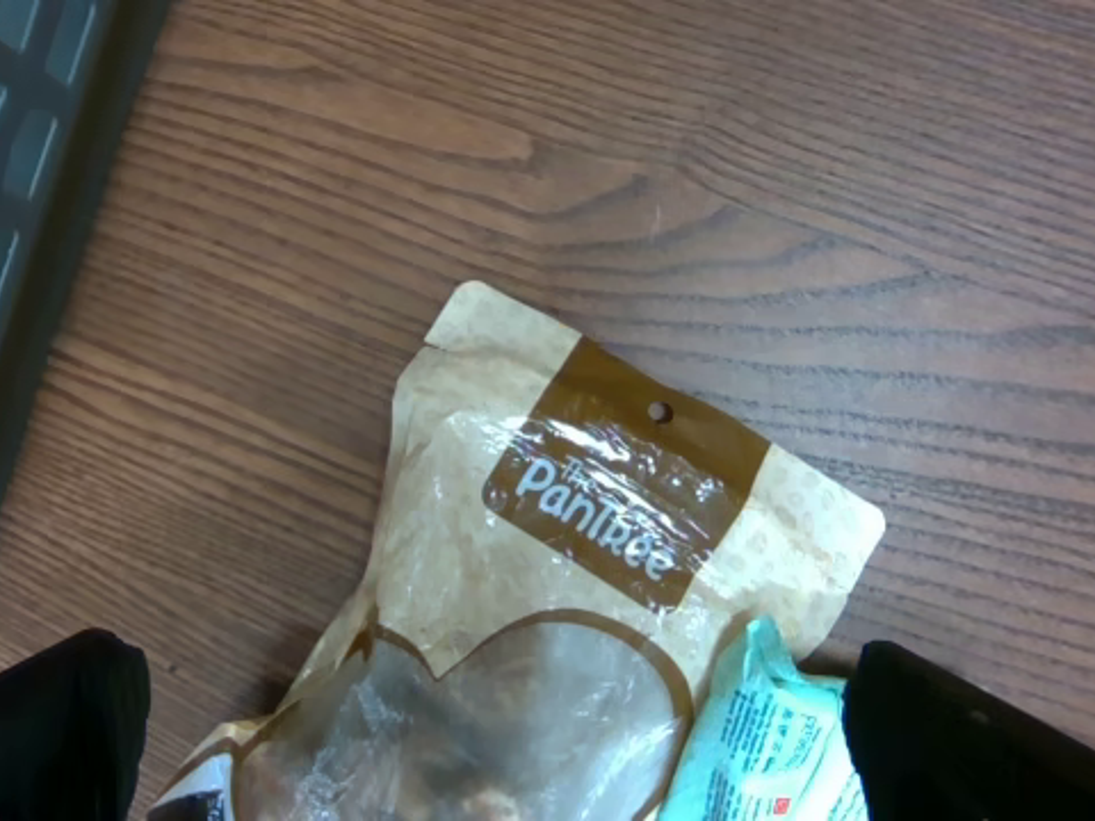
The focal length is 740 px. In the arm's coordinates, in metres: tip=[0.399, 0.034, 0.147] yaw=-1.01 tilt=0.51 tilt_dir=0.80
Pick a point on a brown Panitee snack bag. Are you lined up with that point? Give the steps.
Brown Panitee snack bag: at (605, 525)
Where the gripper would land: (540, 542)
Gap right in the image ≈ 0.019 m
Gap up in the image ≈ 0.006 m
Image right, in the arm's axes = (cos(yaw), sin(yaw)) = (cos(-1.01), sin(-1.01)) = (0.532, -0.847)
Image up, in the arm's axes = (-sin(yaw), cos(yaw)) = (0.847, 0.532)
Move = gap right × image right + gap up × image up = 0.019 × (0.532, -0.847) + 0.006 × (0.847, 0.532) = (0.015, -0.013) m
Goal = tip + move = (0.399, 0.034) + (0.015, -0.013) = (0.414, 0.021) m
Length of the move = √(0.015² + (-0.013)²) = 0.01985 m
Lined up (within 0.02 m)? 0.01985 < 0.02, so yes
